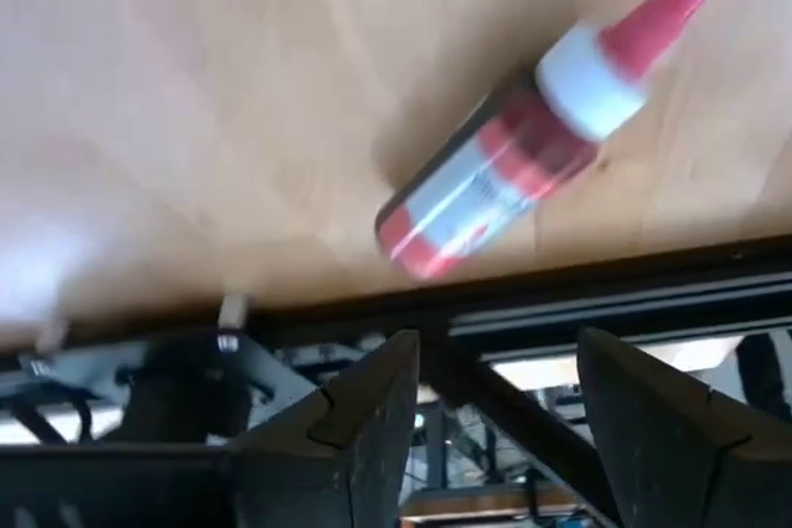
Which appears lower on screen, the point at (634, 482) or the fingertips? the point at (634, 482)
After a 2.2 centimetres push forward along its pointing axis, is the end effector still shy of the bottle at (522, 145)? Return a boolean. true
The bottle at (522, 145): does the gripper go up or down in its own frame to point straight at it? up
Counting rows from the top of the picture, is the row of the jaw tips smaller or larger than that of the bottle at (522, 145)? larger
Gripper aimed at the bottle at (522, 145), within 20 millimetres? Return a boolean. false
